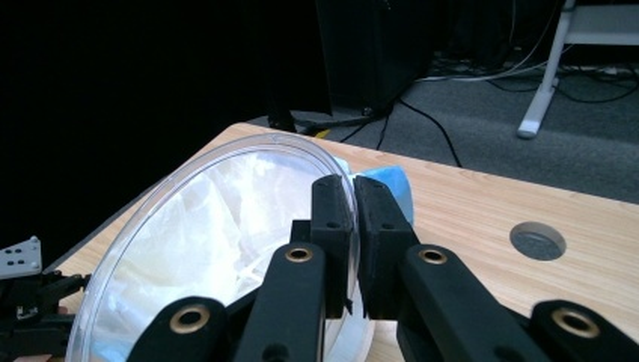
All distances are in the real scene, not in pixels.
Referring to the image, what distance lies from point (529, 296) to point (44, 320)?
463 millimetres

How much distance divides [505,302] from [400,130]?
136.4 cm

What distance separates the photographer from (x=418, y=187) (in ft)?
1.41

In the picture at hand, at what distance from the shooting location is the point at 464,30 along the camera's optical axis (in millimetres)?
1816

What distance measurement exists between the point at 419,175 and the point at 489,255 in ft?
0.47

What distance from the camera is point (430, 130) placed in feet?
5.08

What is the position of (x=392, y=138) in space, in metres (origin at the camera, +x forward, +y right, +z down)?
(1.570, 0.357, -0.211)

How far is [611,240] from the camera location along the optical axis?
321mm

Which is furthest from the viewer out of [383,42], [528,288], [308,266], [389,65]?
[389,65]

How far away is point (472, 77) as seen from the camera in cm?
181.4

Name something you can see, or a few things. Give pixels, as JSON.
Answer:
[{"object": "clear round lid", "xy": [228, 227]}]

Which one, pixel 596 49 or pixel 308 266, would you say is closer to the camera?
pixel 308 266

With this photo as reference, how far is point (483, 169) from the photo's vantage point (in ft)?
4.25

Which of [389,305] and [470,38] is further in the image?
[470,38]

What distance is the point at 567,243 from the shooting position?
1.078 ft

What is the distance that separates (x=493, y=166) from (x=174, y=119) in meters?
1.23

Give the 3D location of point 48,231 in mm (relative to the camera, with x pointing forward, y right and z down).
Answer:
(918, -762, 140)

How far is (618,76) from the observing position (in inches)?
61.01
